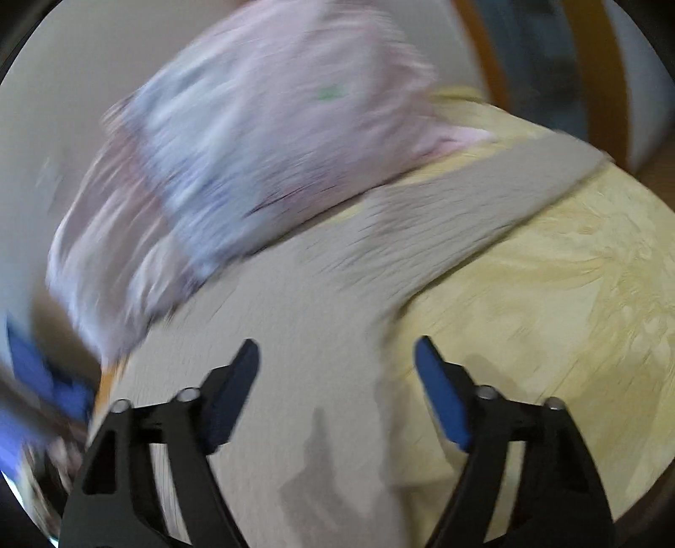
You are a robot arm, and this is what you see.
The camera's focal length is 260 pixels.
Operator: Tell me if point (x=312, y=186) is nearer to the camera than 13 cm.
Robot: no
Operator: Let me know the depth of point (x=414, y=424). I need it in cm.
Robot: ~13.5 cm
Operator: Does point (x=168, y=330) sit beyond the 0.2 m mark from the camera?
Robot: yes
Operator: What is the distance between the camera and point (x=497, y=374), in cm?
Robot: ~13.0 cm
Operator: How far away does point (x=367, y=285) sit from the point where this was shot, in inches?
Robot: ~8.7 in
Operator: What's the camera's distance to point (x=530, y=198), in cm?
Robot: ~18.7 cm
